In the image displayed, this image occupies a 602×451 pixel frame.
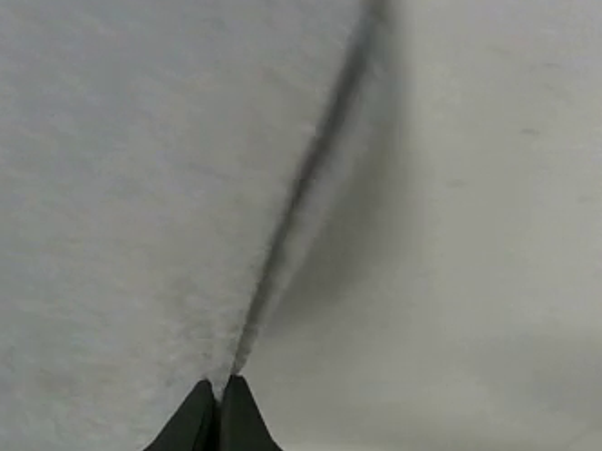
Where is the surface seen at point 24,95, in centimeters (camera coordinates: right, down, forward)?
(-12.8, -6.0, 32.9)

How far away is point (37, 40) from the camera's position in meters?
0.329

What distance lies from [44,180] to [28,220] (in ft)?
0.065

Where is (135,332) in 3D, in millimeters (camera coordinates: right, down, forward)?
(-65, 42, 273)

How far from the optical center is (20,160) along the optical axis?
32.4 centimetres

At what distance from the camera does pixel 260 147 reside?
253 mm

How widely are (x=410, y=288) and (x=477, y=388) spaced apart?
36 mm

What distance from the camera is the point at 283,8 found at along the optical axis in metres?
0.254

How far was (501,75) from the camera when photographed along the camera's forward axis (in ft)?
0.691

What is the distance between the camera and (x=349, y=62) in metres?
0.239

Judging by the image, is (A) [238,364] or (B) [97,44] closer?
(A) [238,364]

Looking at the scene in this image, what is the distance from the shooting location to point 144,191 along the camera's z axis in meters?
0.279

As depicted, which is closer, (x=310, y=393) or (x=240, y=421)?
(x=240, y=421)

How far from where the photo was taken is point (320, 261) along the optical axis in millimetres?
244

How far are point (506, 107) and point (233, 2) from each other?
11.1cm

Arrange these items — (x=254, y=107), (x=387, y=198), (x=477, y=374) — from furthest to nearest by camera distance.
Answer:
1. (x=254, y=107)
2. (x=387, y=198)
3. (x=477, y=374)

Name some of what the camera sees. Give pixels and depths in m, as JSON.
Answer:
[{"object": "fabric", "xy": [62, 169], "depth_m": 0.307}]

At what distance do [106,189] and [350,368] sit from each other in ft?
0.418
